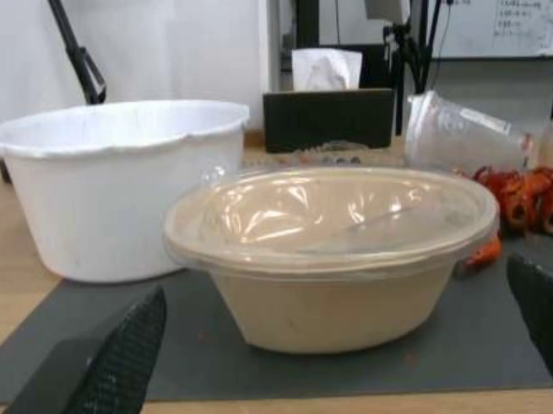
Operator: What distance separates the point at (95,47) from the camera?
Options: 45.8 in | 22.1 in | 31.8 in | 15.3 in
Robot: 31.8 in
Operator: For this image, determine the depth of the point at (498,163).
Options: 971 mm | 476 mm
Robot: 476 mm
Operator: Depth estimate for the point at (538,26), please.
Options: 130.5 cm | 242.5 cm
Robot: 242.5 cm
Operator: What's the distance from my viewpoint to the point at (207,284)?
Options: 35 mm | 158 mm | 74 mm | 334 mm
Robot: 334 mm
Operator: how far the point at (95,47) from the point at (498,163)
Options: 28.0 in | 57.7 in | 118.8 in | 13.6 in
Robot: 28.0 in
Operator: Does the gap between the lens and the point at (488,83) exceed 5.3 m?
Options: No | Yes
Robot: No
